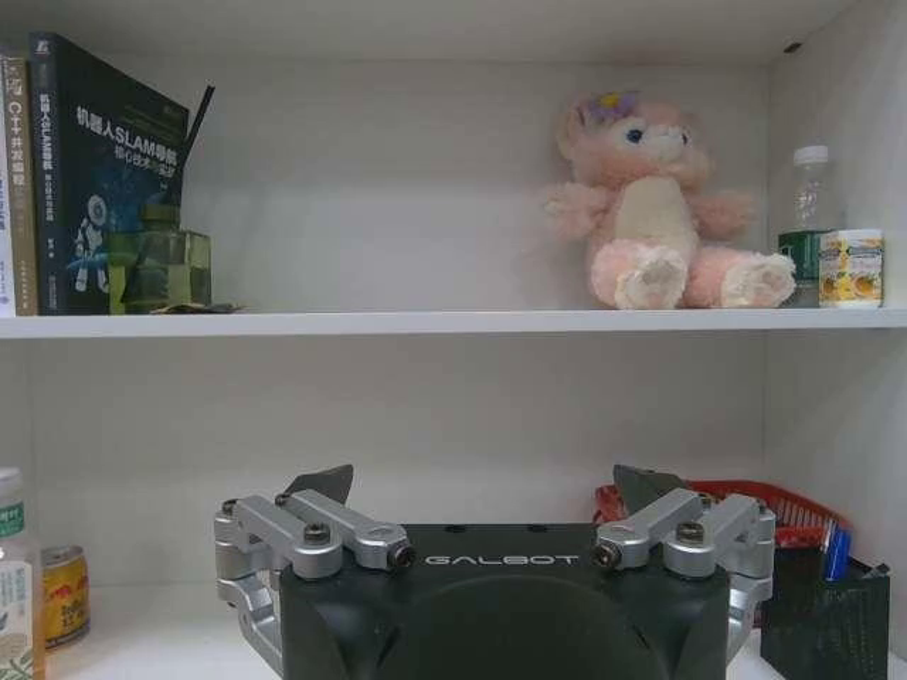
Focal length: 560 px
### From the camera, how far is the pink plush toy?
62.6 centimeters

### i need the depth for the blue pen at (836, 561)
52.6 centimeters

